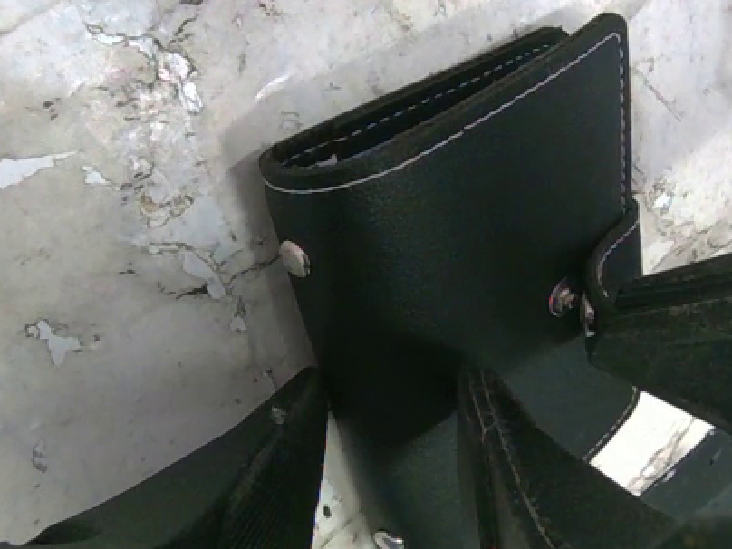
Question: Which object, point 693,455 or point 345,366, has more distance to the camera? Reply in plain English.
Answer: As for point 693,455 and point 345,366, the farther away is point 693,455.

Question: Looking at this photo, would you say point 711,46 is nearer to the camera than point 569,276? Return a boolean.
Answer: False

Question: If you measured straight from point 569,276 to point 693,455 with a ruler, what would you get? No need to be exact. Reply in plain English.
Answer: The direct distance between point 569,276 and point 693,455 works out to 6 in.

